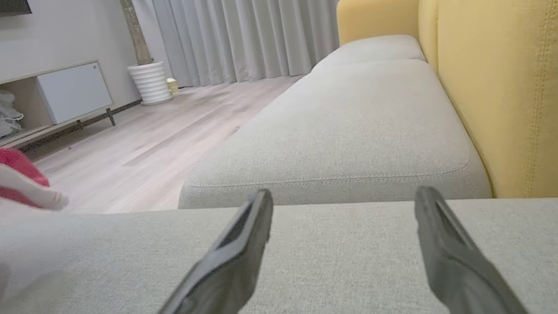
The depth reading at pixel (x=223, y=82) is 4.20 meters.
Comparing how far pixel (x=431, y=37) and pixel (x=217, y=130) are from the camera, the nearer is pixel (x=431, y=37).
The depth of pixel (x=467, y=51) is 0.73 meters.
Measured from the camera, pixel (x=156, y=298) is 0.31 meters away.
